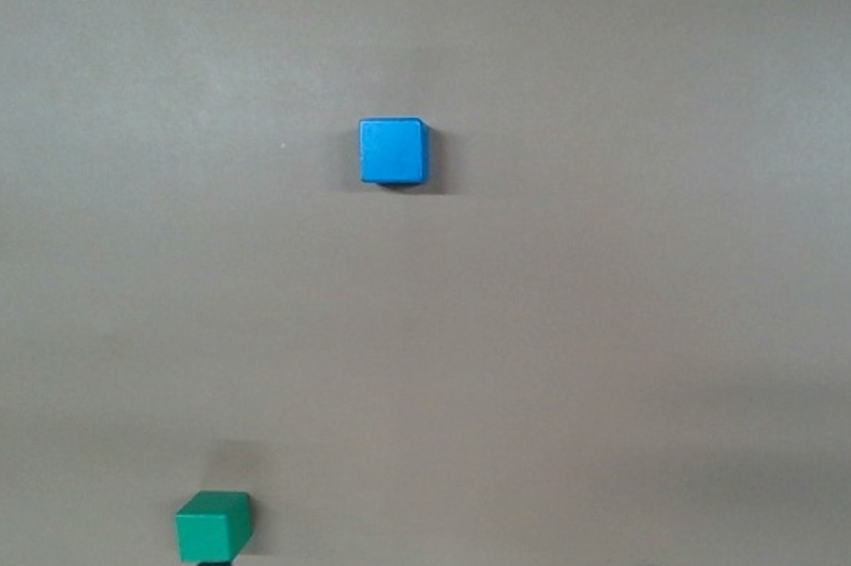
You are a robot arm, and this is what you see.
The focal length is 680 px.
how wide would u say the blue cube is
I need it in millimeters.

55

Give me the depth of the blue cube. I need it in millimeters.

535

